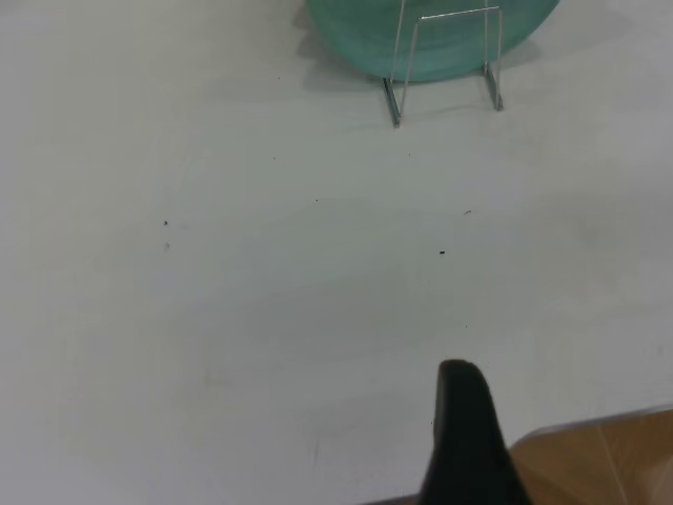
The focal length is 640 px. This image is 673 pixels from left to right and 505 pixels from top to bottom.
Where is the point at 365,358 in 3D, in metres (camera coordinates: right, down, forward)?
(0.015, 0.067, 0.440)

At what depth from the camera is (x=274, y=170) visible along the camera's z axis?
20.26 inches

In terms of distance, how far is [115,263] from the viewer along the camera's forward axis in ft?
1.601

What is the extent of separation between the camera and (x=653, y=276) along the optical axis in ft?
1.484

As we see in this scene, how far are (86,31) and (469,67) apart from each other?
0.348 meters

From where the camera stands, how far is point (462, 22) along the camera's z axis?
0.512m

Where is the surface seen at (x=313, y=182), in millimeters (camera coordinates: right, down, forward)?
(-24, -61, 507)

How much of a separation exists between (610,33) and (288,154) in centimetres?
29.2

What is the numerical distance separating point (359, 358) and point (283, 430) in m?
0.069

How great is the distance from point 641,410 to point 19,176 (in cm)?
49.5

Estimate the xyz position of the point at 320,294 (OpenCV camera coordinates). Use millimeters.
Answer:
(-17, 24, 464)

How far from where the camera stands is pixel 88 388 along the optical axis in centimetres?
44.6

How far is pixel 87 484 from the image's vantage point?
417mm

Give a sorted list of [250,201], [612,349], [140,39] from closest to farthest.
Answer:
[612,349] < [250,201] < [140,39]

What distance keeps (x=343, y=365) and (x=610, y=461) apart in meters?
0.177

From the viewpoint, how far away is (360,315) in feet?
1.492

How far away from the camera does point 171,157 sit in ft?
1.731

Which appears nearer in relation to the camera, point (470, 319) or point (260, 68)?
point (470, 319)

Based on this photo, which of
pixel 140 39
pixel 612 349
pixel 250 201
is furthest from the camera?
pixel 140 39

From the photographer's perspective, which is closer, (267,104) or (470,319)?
(470,319)

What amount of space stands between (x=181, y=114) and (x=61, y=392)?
0.244 m

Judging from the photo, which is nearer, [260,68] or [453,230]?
[453,230]

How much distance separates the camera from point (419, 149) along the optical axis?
0.514 meters
